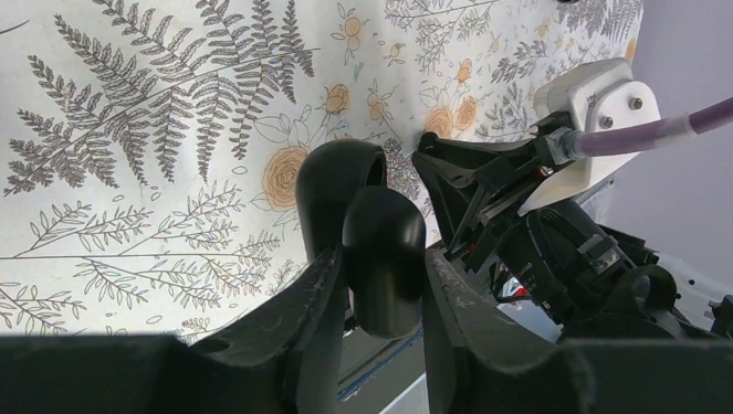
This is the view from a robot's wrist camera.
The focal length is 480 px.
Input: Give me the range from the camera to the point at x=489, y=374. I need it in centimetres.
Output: About 5.0 cm.
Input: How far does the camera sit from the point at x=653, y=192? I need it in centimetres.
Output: About 76.9 cm.
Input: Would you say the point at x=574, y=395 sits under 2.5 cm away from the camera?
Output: No.
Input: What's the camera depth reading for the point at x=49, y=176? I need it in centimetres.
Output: About 19.8 cm.
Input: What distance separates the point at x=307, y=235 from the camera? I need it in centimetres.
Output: About 14.8 cm.
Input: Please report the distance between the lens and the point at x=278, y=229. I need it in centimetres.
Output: About 29.5 cm.
